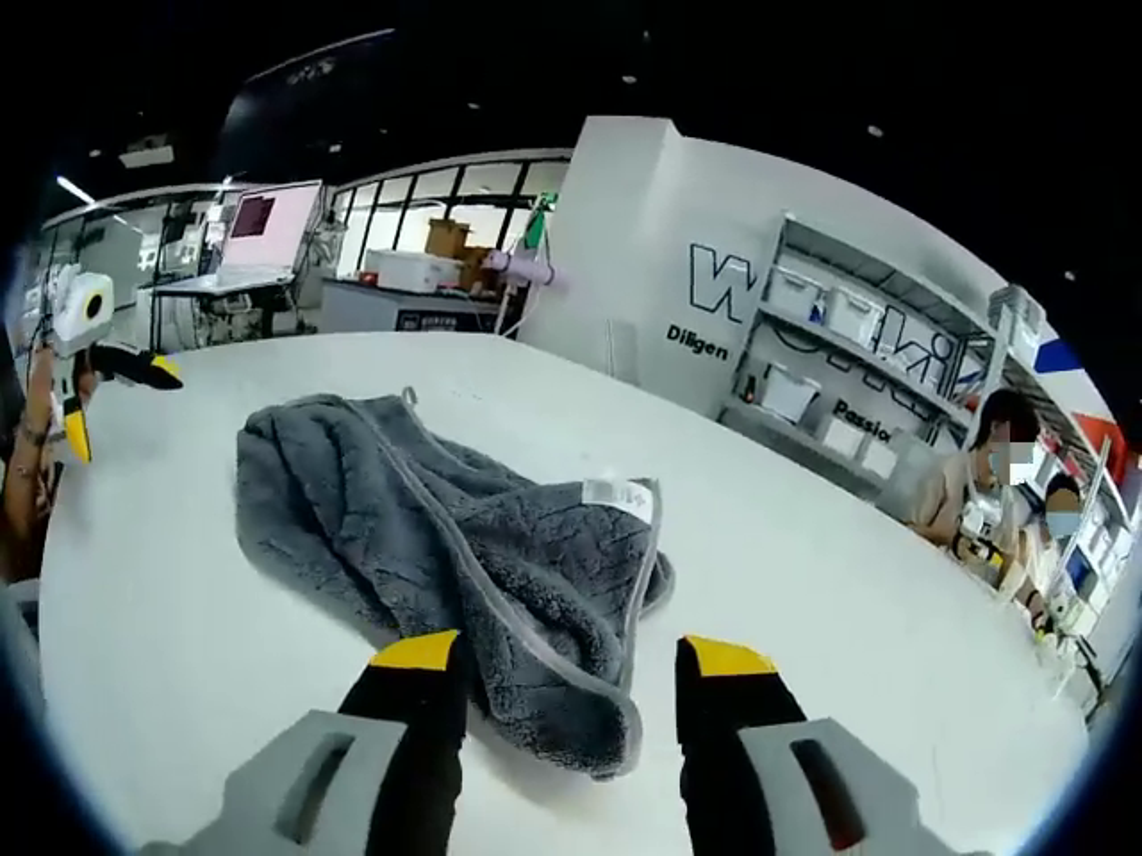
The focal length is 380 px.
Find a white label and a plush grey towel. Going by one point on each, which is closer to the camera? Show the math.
White label: at (628, 498), depth ≈ 25.8 cm
Plush grey towel: at (395, 521), depth ≈ 20.5 cm
Comparison: 20.5 < 25.8
Closer: plush grey towel
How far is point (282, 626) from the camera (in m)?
0.16
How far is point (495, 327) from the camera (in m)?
2.81
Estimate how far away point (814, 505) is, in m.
0.61
